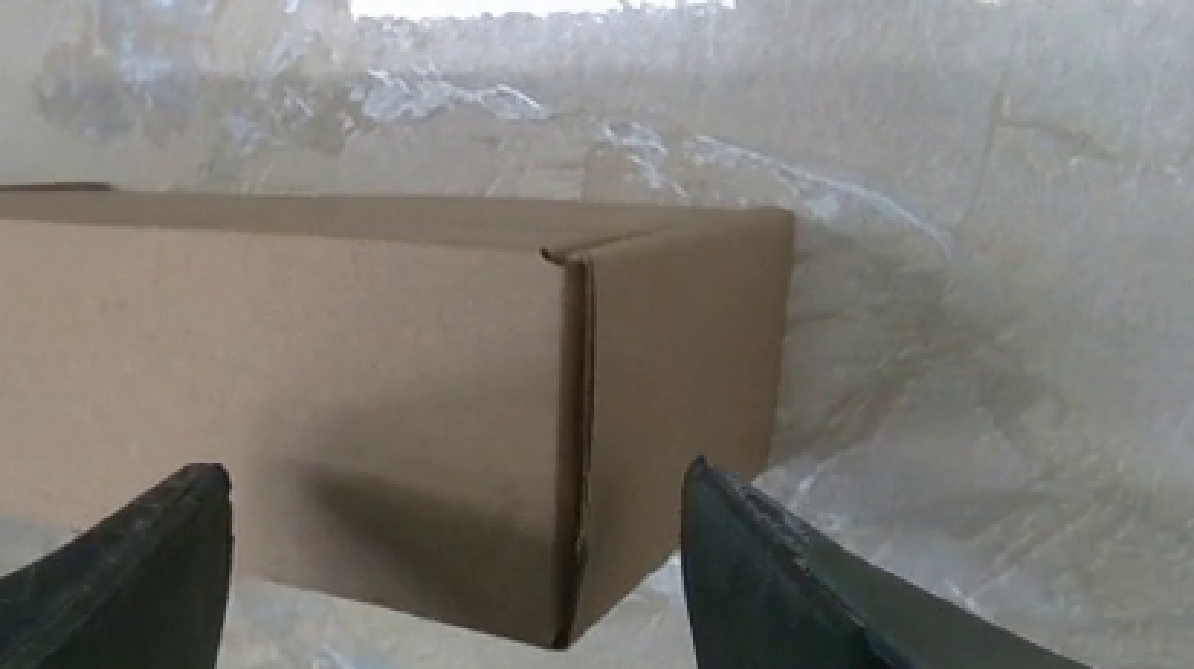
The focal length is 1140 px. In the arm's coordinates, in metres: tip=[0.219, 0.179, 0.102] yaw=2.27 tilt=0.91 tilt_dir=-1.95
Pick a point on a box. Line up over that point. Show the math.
Box: at (453, 398)
Spot straight below the gripper: (449, 487)
Offset right in the picture ≈ 0.005 m
Offset up in the picture ≈ 0.013 m
Picture right, in the arm's axes = (cos(yaw), sin(yaw)) = (cos(2.27), sin(2.27)) = (-0.644, 0.765)
Picture up, in the arm's axes = (-sin(yaw), cos(yaw)) = (-0.765, -0.644)
Move = offset right · picture right + offset up · picture up = 0.005 · (-0.644, 0.765) + 0.013 · (-0.765, -0.644) = (-0.013, -0.005) m
New position = tip + move = (0.219, 0.179) + (-0.013, -0.005) = (0.206, 0.174) m
Length of the move = √((-0.013)² + (-0.005)²) = 0.014 m
Lined up before moving (within 0.02 m)? 0.014 < 0.02, so yes
